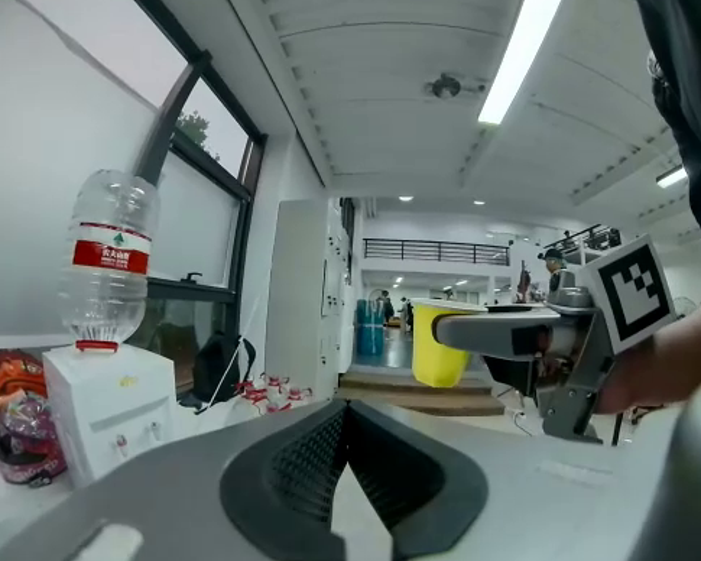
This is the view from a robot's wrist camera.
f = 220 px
[request] Relative to the camera, is the spot at (337, 168) farther off than the spot at (421, 404)?
[A] Yes
[B] No
[reply] [A] Yes
[request] Next: the spot at (522, 190) or the spot at (260, 256), which is closer to the camera?
[A] the spot at (522, 190)
[B] the spot at (260, 256)
[reply] [B] the spot at (260, 256)
[request] How much distance separates the camera from the spot at (299, 142)?
[A] 99 centimetres
[B] 195 centimetres
[C] 51 centimetres
[D] 381 centimetres
[reply] [B] 195 centimetres
[request] Give the depth of the spot at (486, 421) relative to the camera.
[A] 90 centimetres
[B] 283 centimetres
[C] 51 centimetres
[D] 160 centimetres
[reply] [D] 160 centimetres
[request] The spot at (231, 404) — depth?
[A] 108 centimetres
[B] 188 centimetres
[reply] [A] 108 centimetres
[request] How much distance lies between the spot at (231, 404) and the spot at (522, 190), point to point?
[A] 887 centimetres
[B] 408 centimetres
[reply] [B] 408 centimetres
